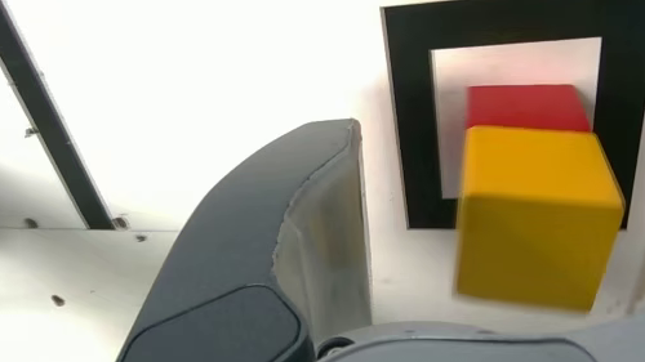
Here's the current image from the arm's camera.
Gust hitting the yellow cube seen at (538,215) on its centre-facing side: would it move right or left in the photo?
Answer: Right.
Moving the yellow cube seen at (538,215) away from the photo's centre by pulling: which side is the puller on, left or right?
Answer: Right.
